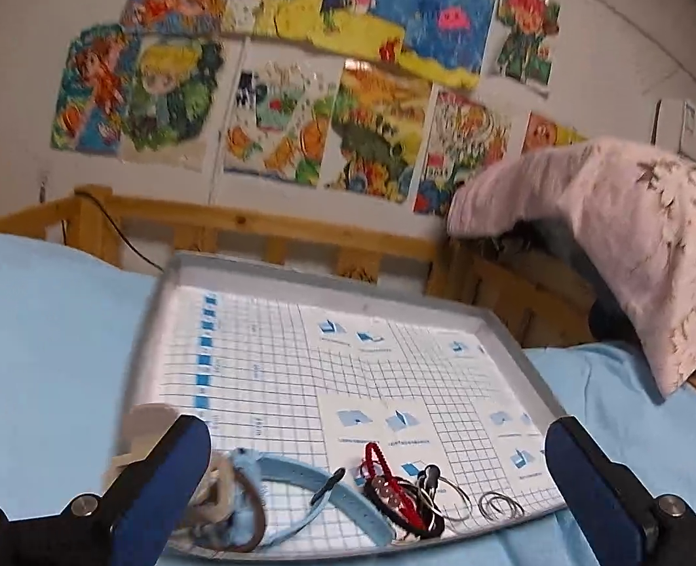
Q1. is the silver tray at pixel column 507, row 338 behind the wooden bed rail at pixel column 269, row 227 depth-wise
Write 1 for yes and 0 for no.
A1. 0

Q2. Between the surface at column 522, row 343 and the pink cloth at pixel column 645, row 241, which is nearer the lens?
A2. The pink cloth at pixel column 645, row 241.

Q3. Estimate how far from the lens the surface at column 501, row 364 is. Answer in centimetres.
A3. 41.6 cm.

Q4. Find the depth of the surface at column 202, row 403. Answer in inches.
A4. 9.6 in.

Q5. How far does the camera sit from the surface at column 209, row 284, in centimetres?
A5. 35.8 cm.

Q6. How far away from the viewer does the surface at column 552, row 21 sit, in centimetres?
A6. 101.3 cm.

